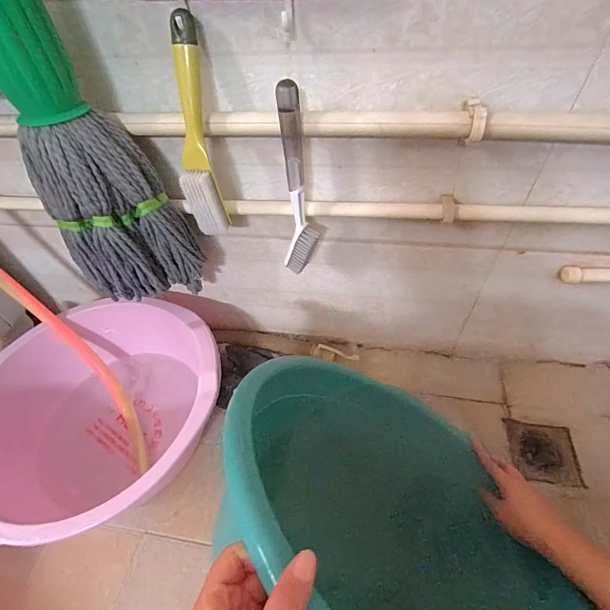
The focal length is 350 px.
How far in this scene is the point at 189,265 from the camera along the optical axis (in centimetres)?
51.1

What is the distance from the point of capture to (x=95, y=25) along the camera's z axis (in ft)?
1.208

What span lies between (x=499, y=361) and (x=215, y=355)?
0.554 meters

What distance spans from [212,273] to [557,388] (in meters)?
0.701

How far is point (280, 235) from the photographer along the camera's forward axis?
0.560 metres

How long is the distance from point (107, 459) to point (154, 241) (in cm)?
50.1

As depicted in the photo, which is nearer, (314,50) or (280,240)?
(314,50)

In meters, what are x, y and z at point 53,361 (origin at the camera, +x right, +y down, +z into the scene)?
(-0.489, 0.110, 0.675)

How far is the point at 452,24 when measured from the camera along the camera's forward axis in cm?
32.6

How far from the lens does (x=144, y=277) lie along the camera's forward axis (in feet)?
1.601

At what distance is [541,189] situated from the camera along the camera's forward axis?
1.440 ft

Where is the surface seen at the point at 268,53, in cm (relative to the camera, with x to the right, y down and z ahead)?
(-3.8, -26.5, 36.6)

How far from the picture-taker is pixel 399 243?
53.7cm

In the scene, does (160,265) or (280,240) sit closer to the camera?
(160,265)

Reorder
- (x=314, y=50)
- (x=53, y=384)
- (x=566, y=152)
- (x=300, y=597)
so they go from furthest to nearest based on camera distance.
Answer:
(x=53, y=384)
(x=566, y=152)
(x=314, y=50)
(x=300, y=597)

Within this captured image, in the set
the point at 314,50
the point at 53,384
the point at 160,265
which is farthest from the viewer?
the point at 53,384

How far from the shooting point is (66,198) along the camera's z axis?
400 mm

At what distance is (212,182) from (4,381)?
0.517 m

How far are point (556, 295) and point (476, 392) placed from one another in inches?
9.53

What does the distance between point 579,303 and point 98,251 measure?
0.750 m

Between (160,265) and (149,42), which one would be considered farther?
(160,265)

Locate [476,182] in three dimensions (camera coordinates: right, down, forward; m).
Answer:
(0.219, -0.157, 0.443)

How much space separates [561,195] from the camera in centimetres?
44.0
